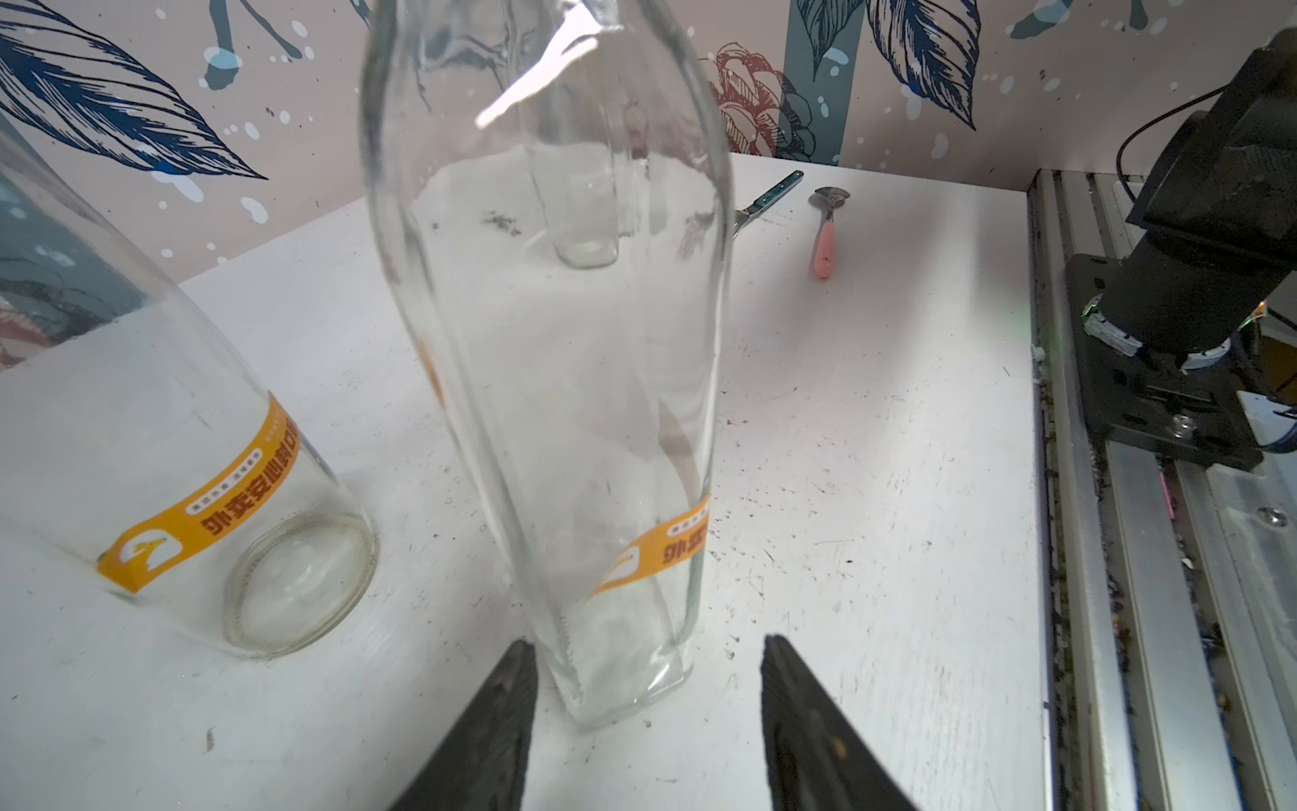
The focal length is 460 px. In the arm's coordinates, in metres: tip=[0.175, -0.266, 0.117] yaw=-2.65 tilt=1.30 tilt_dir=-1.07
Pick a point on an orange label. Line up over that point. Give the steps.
Orange label: pixel (191, 525)
Going straight down, the gripper lands at: (664, 774)
Error right in the picture ≈ -0.148 m
Error up in the picture ≈ 0.046 m
Picture right, in the arm's axes = (cos(yaw), sin(yaw)) = (cos(-2.65), sin(-2.65)) = (-0.882, -0.472)
Picture up, in the arm's axes = (-sin(yaw), cos(yaw)) = (0.472, -0.882)
Move = error right × picture right + error up × picture up = -0.148 × (-0.882, -0.472) + 0.046 × (0.472, -0.882) = (0.152, 0.029) m
Goal = tip + move = (0.175, -0.266) + (0.152, 0.029) = (0.327, -0.237) m
Length of the move = √(0.152² + 0.029²) = 0.155 m
Lined up to begin with (within 0.02 m)? 0.155 ≥ 0.02, so no
